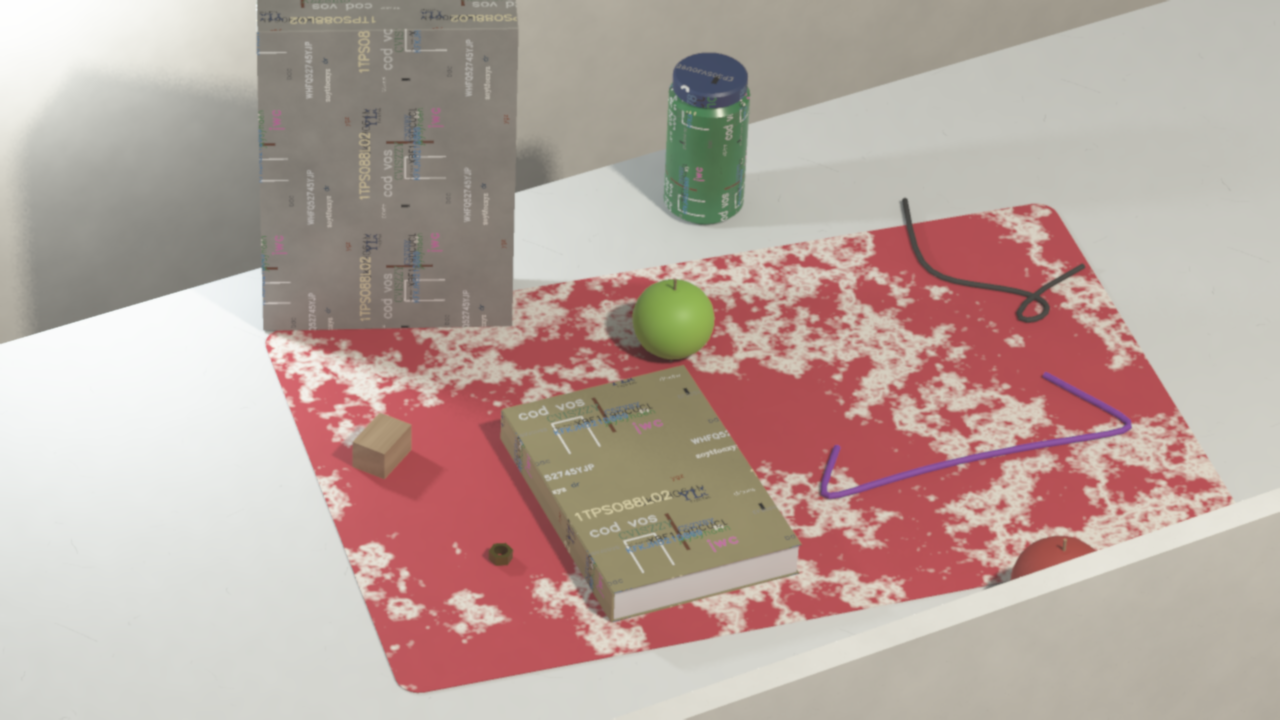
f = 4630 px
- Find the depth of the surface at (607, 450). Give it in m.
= 3.50
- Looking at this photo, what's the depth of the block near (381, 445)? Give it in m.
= 3.50
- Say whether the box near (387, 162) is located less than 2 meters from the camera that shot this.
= No.
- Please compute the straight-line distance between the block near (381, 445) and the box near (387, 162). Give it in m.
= 0.22
